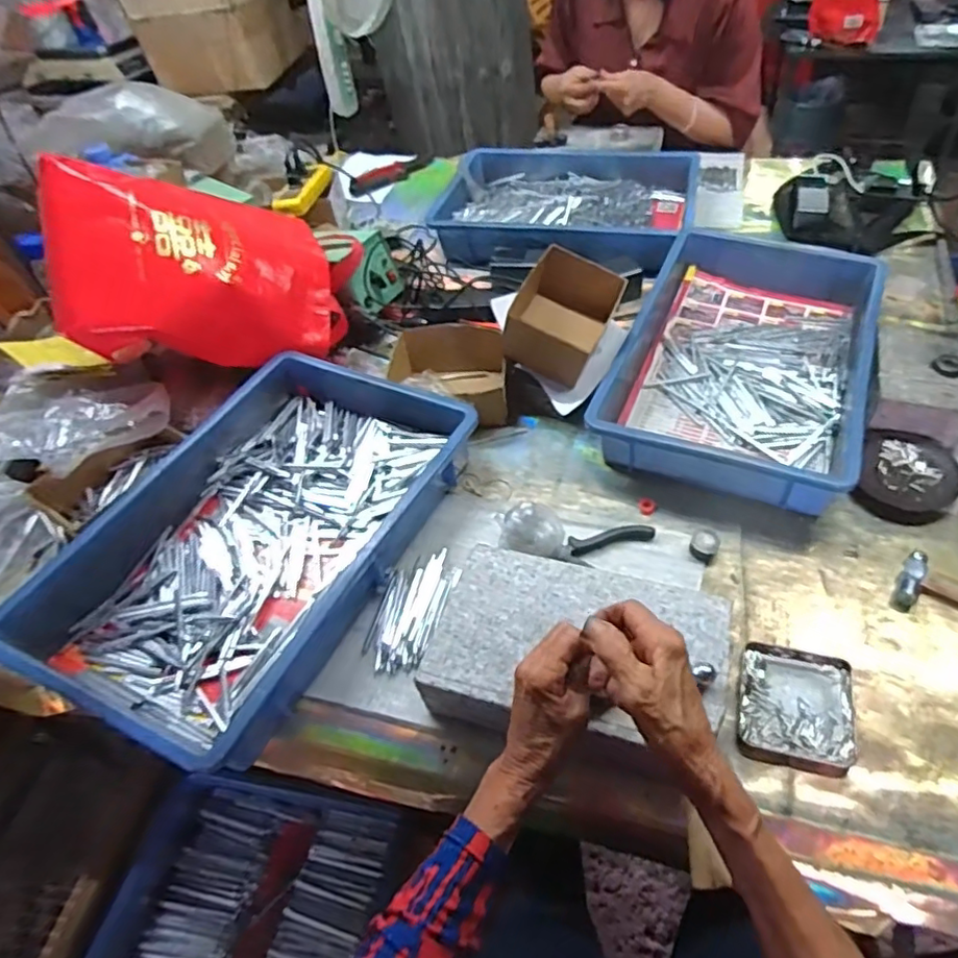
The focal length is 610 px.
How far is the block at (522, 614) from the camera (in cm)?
54.3
